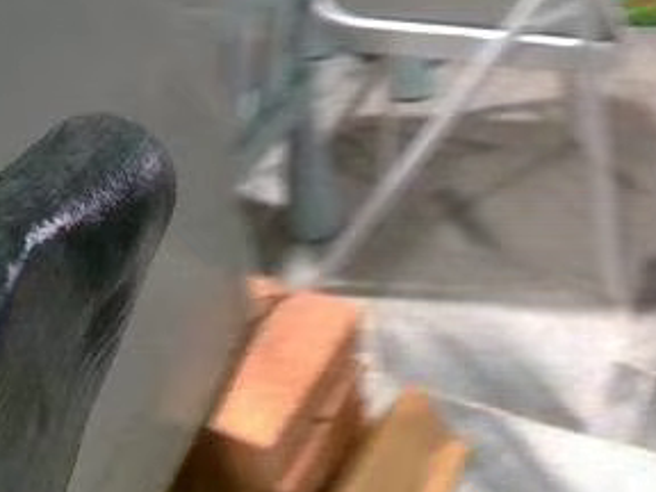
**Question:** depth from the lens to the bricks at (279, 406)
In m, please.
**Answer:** 0.900 meters

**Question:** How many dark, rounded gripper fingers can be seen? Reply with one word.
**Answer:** One

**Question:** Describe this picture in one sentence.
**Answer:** A blurry close view shows a dark, rounded gripper finger at the left beside a grey surface, with orange brick-like blocks below and metal legs standing on a pale floor behind.

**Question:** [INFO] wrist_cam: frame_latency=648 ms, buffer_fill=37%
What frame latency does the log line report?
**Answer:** The log line reports a frame latency of 648 ms.

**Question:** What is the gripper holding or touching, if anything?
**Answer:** The gripper doesn't appear to be holding anything, though only part of it is in view.

